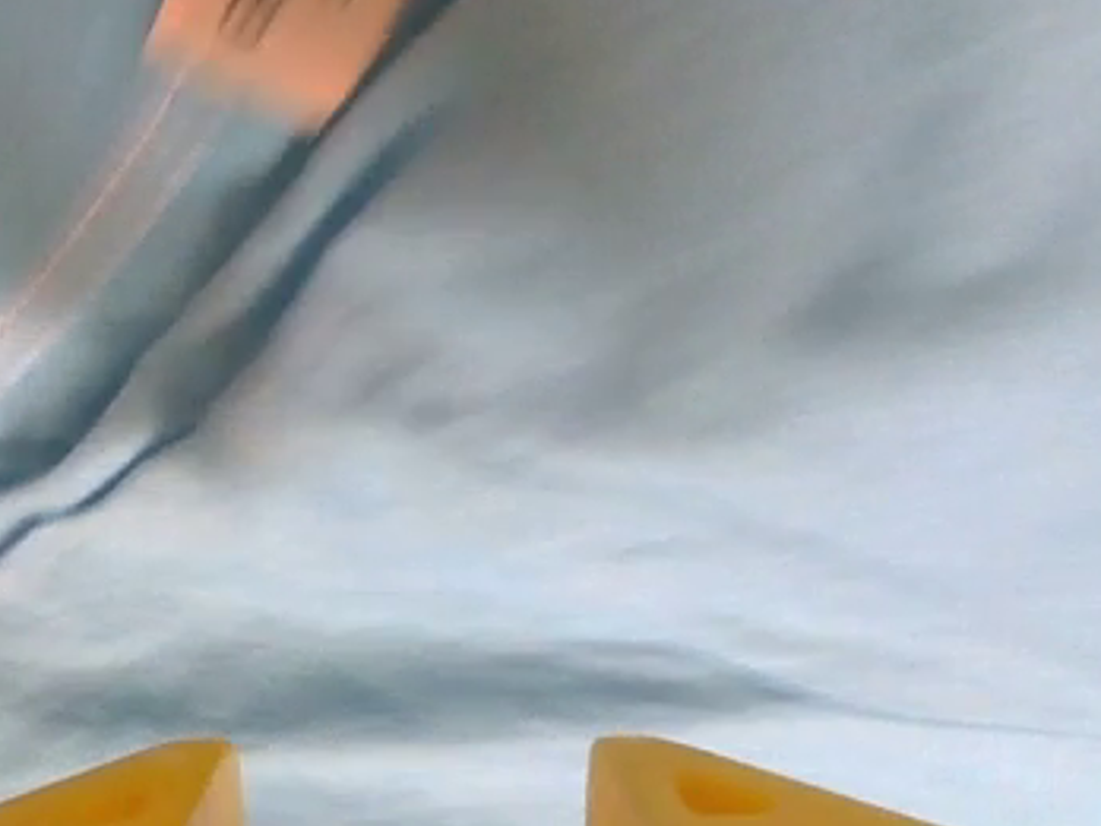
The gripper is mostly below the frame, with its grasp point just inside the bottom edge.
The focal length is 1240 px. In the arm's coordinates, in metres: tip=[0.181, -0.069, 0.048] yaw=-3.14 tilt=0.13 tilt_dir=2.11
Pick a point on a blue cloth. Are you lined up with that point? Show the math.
Blue cloth: at (814, 330)
Going straight down, the gripper lands at: (384, 462)
Error right in the image ≈ 0.043 m
Error up in the image ≈ 0.014 m
Image right, in the arm's axes = (cos(yaw), sin(yaw)) = (cos(-3.14), sin(-3.14)) = (-1.000, -0.002)
Image up, in the arm's axes = (-sin(yaw), cos(yaw)) = (0.002, -1.000)
Move = error right * image right + error up * image up = 0.043 * (-1.000, -0.002) + 0.014 * (0.002, -1.000) = (-0.043, -0.014) m
Target = tip + move = (0.181, -0.069) + (-0.043, -0.014) = (0.138, -0.083) m
Length of the move = sqrt((-0.043)^2 + (-0.014)^2) = 0.045 m
Lined up (within 0.02 m)? 0.045 >= 0.02, so no
